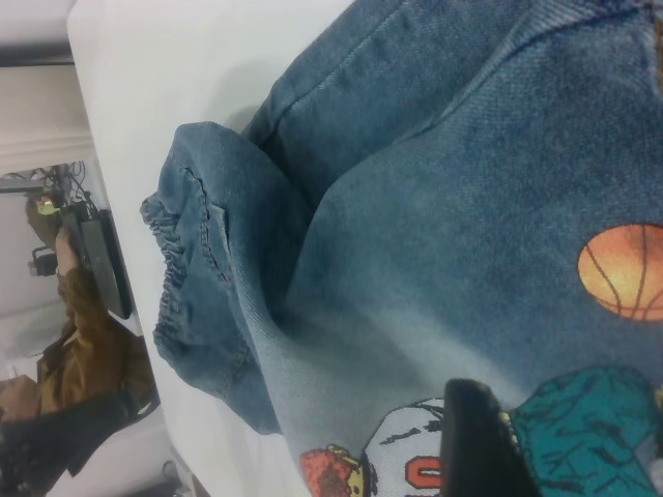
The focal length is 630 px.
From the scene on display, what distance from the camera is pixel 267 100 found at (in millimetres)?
316

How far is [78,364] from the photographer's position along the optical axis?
66.04 inches

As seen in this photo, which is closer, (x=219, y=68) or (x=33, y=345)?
(x=219, y=68)

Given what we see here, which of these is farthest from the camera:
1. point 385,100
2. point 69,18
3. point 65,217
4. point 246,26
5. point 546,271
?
point 65,217

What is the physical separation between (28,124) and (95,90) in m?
0.144

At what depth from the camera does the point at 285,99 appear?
29.8 cm

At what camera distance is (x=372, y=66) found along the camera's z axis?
237 mm

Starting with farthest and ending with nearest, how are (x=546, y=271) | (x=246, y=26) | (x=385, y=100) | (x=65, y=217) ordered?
(x=65, y=217), (x=246, y=26), (x=385, y=100), (x=546, y=271)

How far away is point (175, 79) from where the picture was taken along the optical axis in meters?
0.461

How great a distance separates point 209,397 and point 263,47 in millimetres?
400

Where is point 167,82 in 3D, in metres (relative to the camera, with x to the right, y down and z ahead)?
(-0.120, -0.130, 0.480)

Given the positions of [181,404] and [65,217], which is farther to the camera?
[65,217]

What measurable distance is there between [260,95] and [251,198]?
0.099m

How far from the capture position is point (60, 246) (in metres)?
1.958

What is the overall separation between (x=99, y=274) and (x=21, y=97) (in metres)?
1.026

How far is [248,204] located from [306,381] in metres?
0.088

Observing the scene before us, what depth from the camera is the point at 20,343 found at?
2.371m

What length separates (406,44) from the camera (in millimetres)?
219

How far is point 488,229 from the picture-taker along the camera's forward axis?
181mm

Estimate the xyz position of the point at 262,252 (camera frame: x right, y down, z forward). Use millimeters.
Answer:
(-27, -1, 269)

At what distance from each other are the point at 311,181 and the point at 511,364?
0.149 meters

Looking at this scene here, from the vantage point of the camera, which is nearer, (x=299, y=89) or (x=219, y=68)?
(x=299, y=89)

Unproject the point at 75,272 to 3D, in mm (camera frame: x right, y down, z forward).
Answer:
(-736, 55, 1865)
